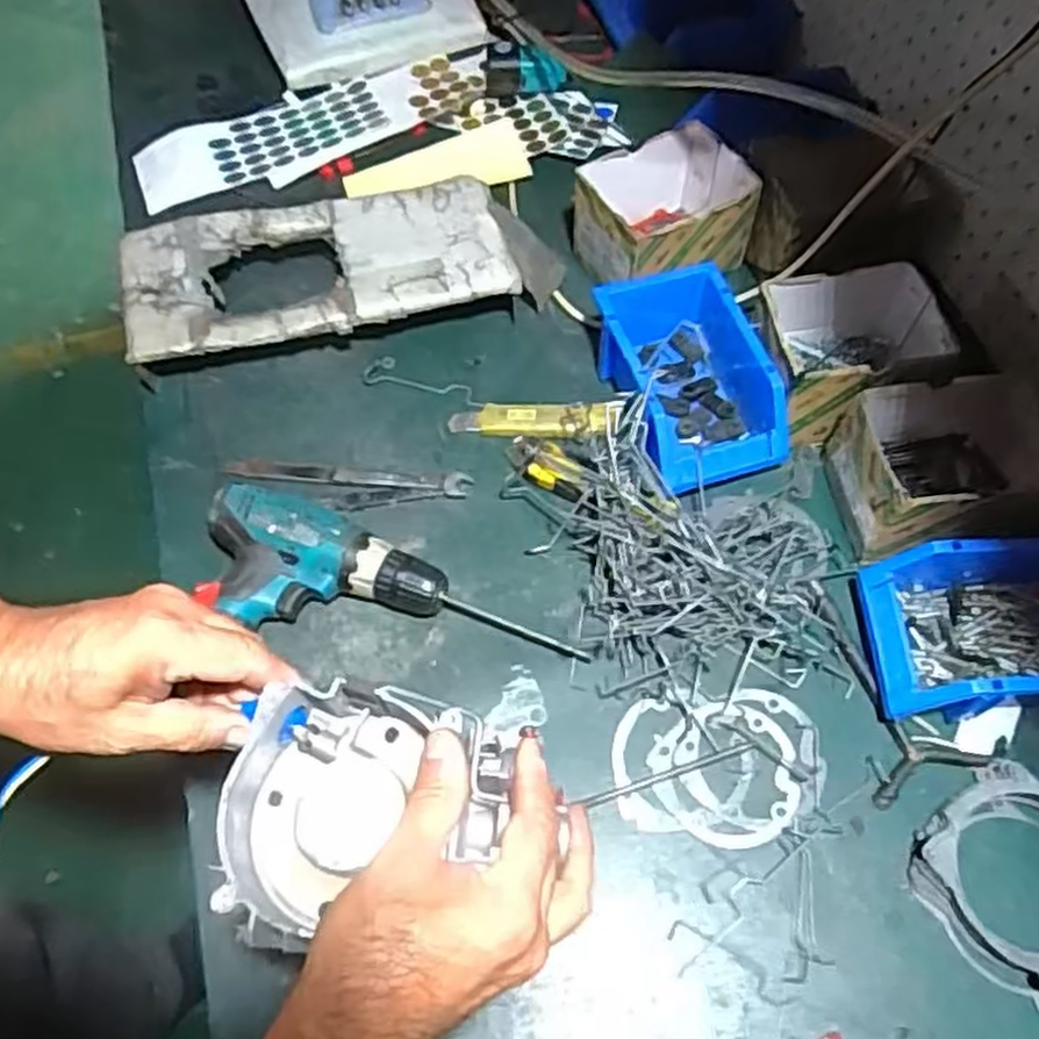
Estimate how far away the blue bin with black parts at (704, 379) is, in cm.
71.2
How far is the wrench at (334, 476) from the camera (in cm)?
71.1
